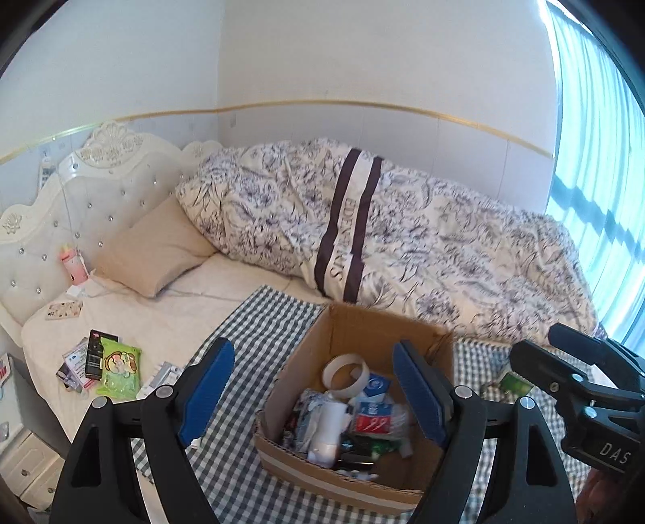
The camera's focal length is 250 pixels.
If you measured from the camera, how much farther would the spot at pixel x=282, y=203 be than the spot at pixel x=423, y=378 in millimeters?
~718mm
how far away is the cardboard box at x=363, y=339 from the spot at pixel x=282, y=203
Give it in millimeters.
~544mm
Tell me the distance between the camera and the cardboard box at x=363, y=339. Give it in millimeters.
~434mm
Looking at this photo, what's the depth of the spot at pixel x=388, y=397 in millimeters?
~395mm
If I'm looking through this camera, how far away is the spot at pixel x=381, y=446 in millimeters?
~305mm
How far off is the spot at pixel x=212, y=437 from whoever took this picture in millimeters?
~320mm
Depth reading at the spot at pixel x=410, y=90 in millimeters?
~905mm
